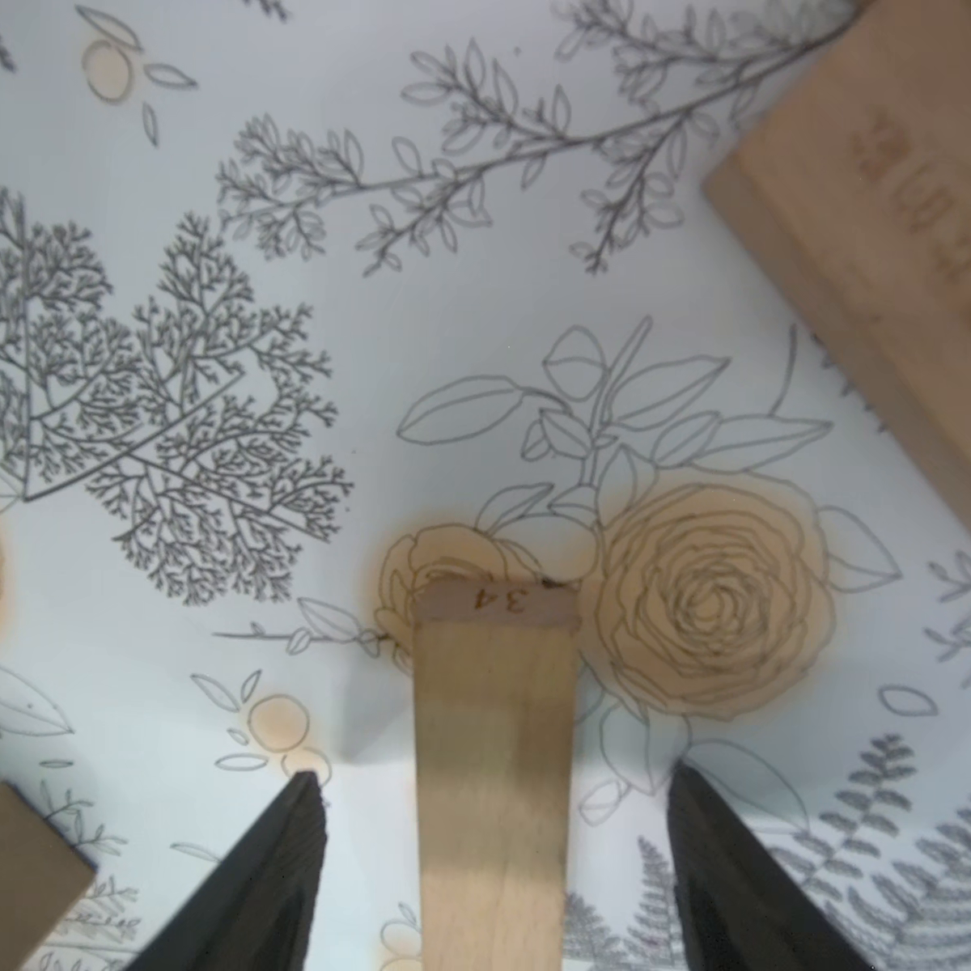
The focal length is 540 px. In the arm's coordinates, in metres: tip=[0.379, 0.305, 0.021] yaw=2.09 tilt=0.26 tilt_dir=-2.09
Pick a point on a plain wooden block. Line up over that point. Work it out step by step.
Plain wooden block: pixel (494, 673)
Where the gripper would land: (491, 799)
Offset right in the picture ≈ 0.001 m
Offset up in the picture ≈ 0.028 m
Picture right, in the arm's axes = (cos(yaw), sin(yaw)) = (cos(2.09), sin(2.09)) = (-0.496, 0.868)
Picture up, in the arm's axes = (-sin(yaw), cos(yaw)) = (-0.868, -0.496)
Move = offset right × picture right + offset up × picture up = 0.001 × (-0.496, 0.868) + 0.028 × (-0.868, -0.496) = (-0.025, -0.013) m
New position = tip + move = (0.379, 0.305) + (-0.025, -0.013) = (0.354, 0.292) m
Distance to move = √((-0.025)² + (-0.013)²) = 0.028 m
Lined up to begin with (within 0.02 m)? 0.028 ≥ 0.02, so no
